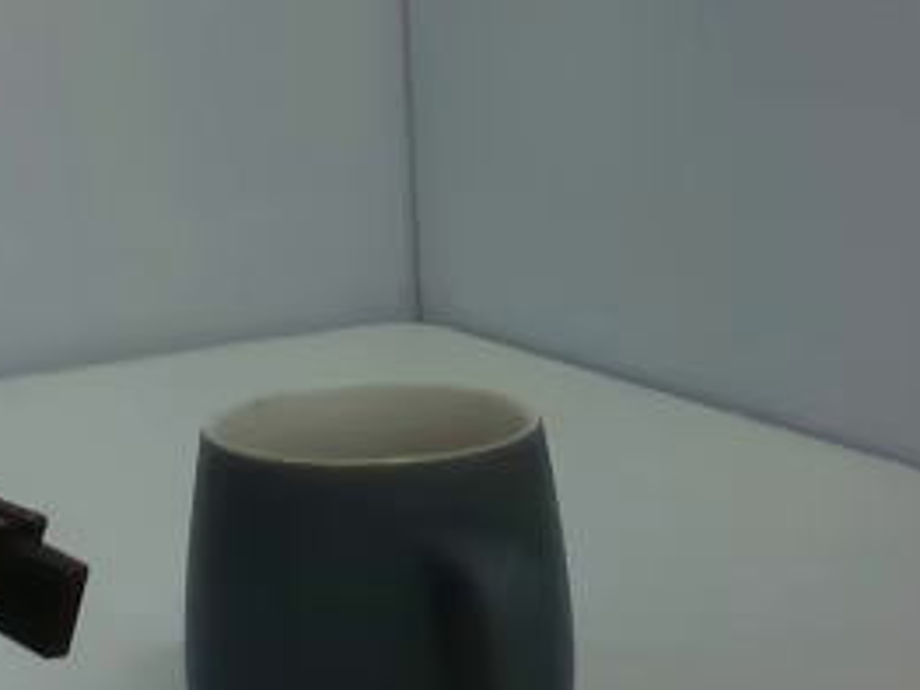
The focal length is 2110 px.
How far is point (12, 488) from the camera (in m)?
0.752
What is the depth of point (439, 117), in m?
0.953
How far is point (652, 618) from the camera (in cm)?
60.6
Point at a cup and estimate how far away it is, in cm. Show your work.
Location: (376, 607)
Endpoints: (187, 607), (571, 607)
Size in pixels = 571 - 187 = 384 px
Actual size ~ 8.9 cm
Distance = focal length * actual size / size in pixels = 2110 * 8.9 / 384 = 48.9 cm
